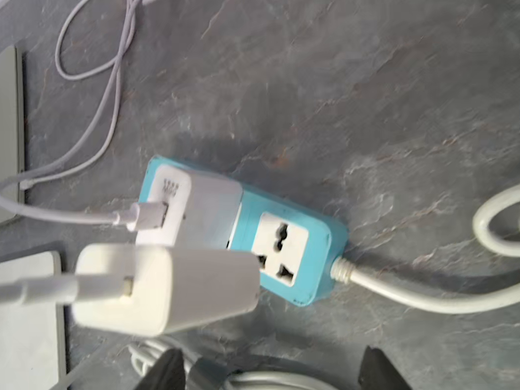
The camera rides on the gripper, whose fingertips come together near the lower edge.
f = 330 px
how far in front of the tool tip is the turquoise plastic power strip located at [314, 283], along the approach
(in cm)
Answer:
8.4 centimetres from the fingertips.
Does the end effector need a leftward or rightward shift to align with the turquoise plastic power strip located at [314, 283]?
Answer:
Hmm, right.
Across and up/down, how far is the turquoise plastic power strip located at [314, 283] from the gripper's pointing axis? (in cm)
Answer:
Shift 2.5 centimetres to the right and 4.5 centimetres down.
